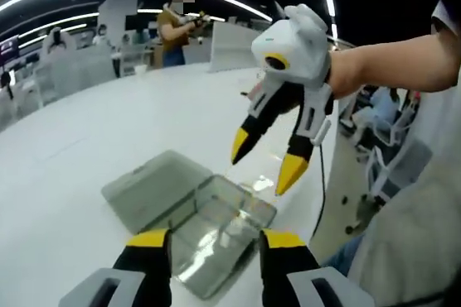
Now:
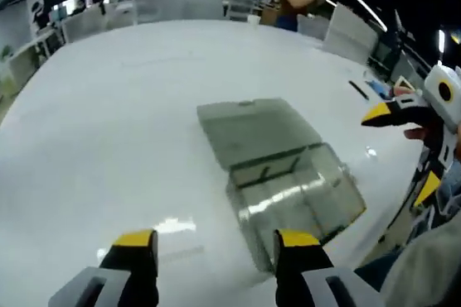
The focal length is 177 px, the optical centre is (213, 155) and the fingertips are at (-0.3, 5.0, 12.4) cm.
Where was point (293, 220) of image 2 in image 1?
[215, 250]
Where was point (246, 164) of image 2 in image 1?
[153, 223]
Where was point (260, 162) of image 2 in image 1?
[162, 218]
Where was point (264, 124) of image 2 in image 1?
[161, 180]
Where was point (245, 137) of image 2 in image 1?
[148, 199]
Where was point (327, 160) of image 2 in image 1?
[225, 188]
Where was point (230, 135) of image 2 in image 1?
[134, 202]
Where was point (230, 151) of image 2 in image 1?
[138, 216]
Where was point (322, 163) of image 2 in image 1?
[221, 192]
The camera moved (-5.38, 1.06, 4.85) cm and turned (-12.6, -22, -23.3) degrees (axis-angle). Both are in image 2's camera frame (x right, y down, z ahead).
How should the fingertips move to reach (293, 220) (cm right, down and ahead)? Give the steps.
Match in image 1: (215, 250)
Lens distortion: too large to triangulate
Depth ≈ 19.6 cm
Right of the camera ≈ 10.2 cm
Down from the camera ≈ 8.2 cm
From the fingertips = (right, down, depth) − fingertips = (10.2, 8.2, 19.6) − (-0.3, 5.0, 12.4) = (10.5, 3.2, 7.2) cm
Between the fingers? no
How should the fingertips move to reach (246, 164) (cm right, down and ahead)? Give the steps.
Match in image 1: (153, 223)
Lens distortion: too large to triangulate
Depth ≈ 19.0 cm
Right of the camera = (x − centre x) × depth / focal length = (246 − 213) × 19.0 / 177 = 3.5 cm
Down from the camera = (y − centre y) × depth / focal length = (164 − 155) × 19.0 / 177 = 1.0 cm
From the fingertips = (right, down, depth) − fingertips = (3.5, 1.0, 19.0) − (-0.3, 5.0, 12.4) = (3.8, -4.0, 6.6) cm
Between the fingers? no
